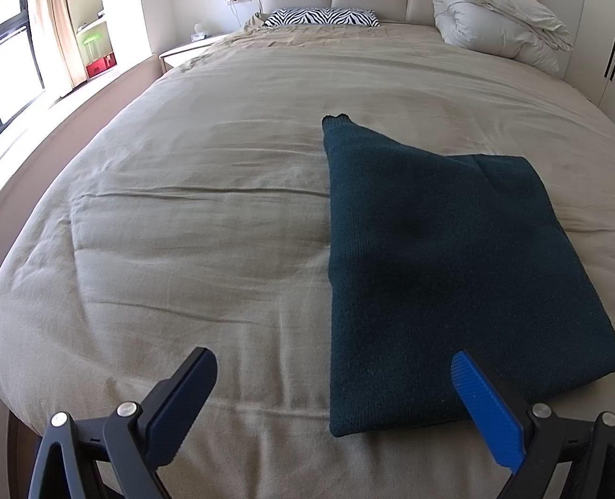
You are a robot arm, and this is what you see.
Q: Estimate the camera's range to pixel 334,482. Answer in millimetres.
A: About 138 mm from the camera.
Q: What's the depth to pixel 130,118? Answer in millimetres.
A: It's about 515 mm away.
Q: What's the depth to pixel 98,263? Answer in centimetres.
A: About 25.9 cm.
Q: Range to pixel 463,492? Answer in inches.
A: Depth: 4.7 in.
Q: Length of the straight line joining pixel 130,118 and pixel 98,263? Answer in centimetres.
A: They're about 44.3 cm apart.
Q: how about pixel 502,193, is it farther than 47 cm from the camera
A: no
